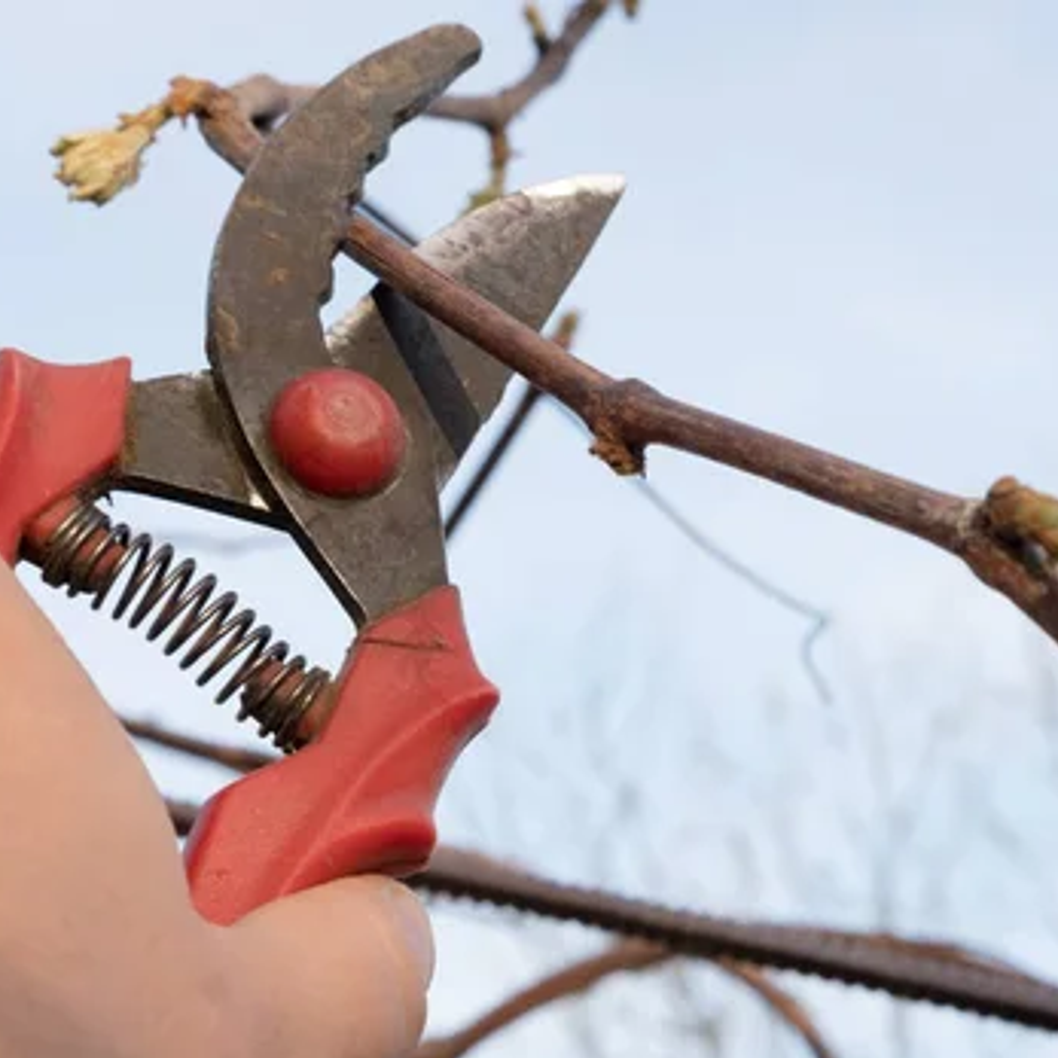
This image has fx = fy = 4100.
Before I do anything, I need to know how wide the shear pivot bolt is. [cm] No need to be exact. Answer in JSON.
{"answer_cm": 2}
For a 5.7 cm opening, is the metal blade @ [361, 339] narrow enough? Answer in JSON.
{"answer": true}
The shear pivot bolt — depth, in cm? No need to be exact. Answer in JSON.
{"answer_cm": 54}
